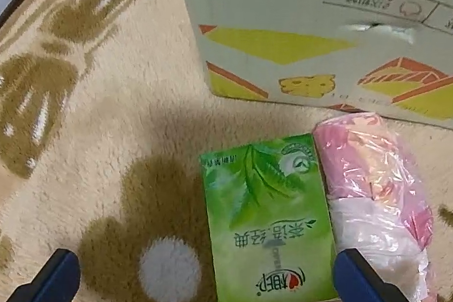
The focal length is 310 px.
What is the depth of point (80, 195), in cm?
16.7
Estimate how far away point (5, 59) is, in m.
0.207
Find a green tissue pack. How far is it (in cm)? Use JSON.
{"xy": [270, 226], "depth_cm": 11.9}
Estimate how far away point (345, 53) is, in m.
0.103
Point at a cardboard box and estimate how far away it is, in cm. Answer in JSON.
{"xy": [322, 23], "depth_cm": 8.8}
